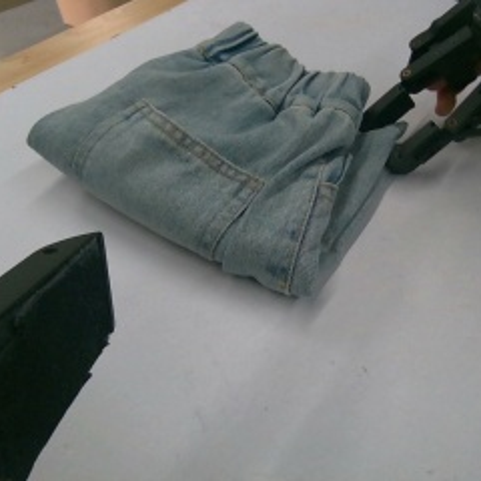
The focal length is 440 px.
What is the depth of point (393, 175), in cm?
29.6
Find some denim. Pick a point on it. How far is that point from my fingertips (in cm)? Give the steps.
Where the fingertips would meet: pixel (317, 248), depth ~ 11.2 cm
Denim: pixel (217, 145), depth ~ 24.2 cm
Ahead = object depth - fingertip depth = 24.2 - 11.2 = 13.0 cm
Right of the fingertips ~ -4.4 cm
Down from the fingertips ~ -5.5 cm
Total distance = sqrt(ahead**2 + right**2 + down**2) = sqrt(13.0**2 + (-4.4)**2 + (-5.5)**2) = 14.8 cm
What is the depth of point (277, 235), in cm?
21.3
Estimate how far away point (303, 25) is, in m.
0.458
